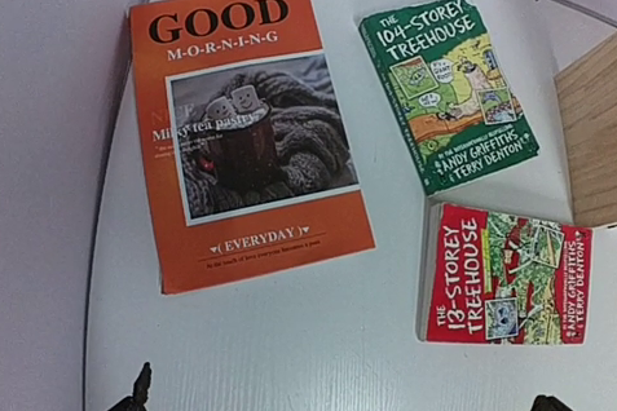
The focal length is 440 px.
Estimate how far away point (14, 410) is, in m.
0.20
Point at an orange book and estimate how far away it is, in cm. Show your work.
Pixel: (254, 182)
Endpoints: (142, 152), (339, 109)
Span in pixels = √((339 − 142)² + (152 − 109)²) = 202 px
Actual span ≈ 17.4 cm
Depth = focal length × actual span / span in pixels = 440 × 17.4 / 202 = 37.9 cm
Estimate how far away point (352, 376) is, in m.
0.38
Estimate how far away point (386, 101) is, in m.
0.44
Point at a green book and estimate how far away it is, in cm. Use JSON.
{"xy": [466, 131], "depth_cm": 42.6}
